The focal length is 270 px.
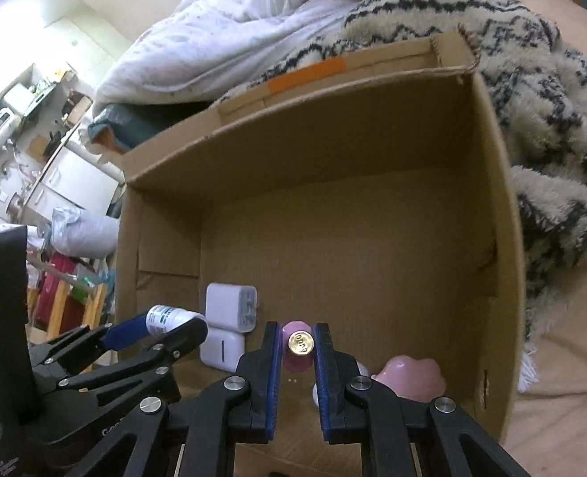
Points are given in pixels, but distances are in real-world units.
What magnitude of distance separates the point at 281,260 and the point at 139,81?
453 millimetres

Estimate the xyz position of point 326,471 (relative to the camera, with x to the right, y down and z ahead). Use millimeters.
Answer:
(15, 107, 91)

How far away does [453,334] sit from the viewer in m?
0.157

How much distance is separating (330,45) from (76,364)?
1.399 feet

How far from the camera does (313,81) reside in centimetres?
27.9

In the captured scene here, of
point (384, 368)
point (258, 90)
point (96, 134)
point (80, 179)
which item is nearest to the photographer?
point (384, 368)

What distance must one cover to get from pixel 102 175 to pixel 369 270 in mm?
2949

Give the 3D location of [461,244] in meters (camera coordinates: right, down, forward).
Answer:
(0.118, 0.002, 0.167)

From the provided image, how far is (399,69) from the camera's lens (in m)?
0.232

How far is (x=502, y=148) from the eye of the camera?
0.078 meters

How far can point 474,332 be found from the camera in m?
0.147

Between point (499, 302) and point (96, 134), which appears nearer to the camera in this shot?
point (499, 302)

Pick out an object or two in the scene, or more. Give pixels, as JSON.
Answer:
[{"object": "crumpled white quilt", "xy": [255, 21]}]

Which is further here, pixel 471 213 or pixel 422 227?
pixel 422 227

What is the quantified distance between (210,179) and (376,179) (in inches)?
5.46

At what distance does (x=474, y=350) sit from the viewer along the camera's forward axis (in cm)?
14.3

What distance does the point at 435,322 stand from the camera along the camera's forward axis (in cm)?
16.6

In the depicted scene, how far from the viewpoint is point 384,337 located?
0.182m
